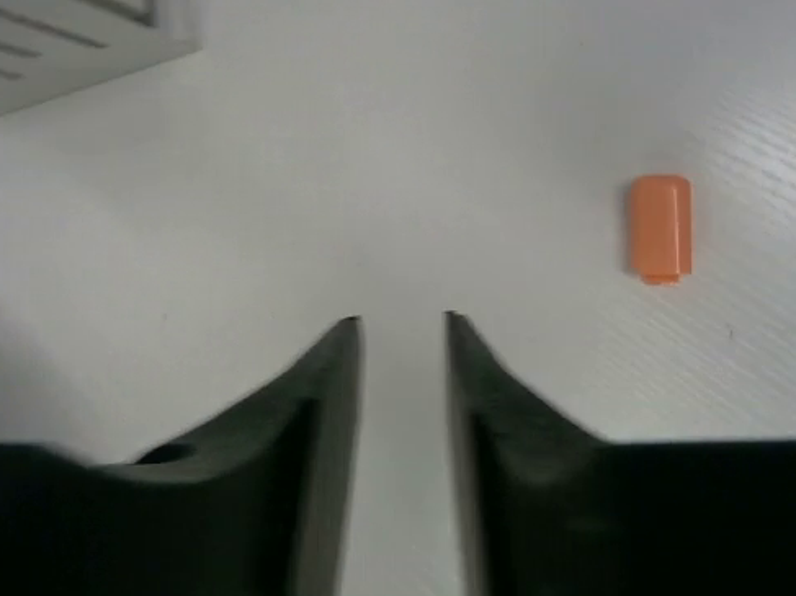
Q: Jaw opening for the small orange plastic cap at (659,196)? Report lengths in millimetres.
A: about 23 millimetres
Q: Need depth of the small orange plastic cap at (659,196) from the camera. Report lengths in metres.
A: about 0.251 metres
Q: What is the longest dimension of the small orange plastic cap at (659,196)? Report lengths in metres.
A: about 0.042 metres
